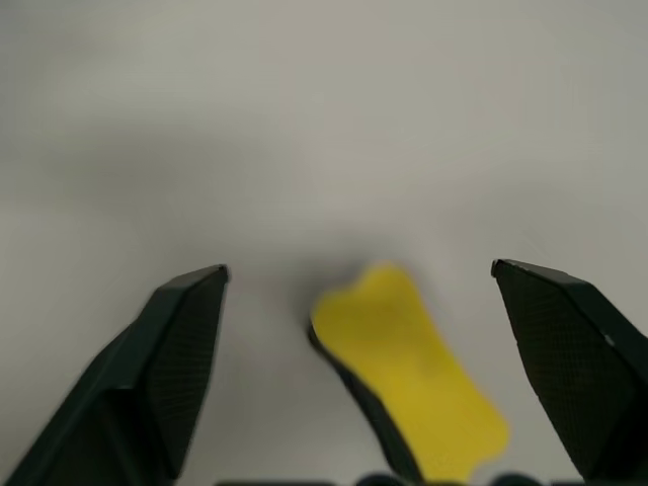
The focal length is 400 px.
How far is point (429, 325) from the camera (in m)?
0.141
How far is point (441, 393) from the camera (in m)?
0.132
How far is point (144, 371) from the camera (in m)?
0.060
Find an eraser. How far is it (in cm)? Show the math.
Pixel: (410, 375)
Opposite edges: (361, 409), (451, 350)
Size in pixels = √((451 - 361)² + (409 - 350)²) = 108 px
True size ≈ 3.7 cm
Distance from the camera = focal length · true size / size in pixels = 400 · 3.7 / 108 = 13.7 cm
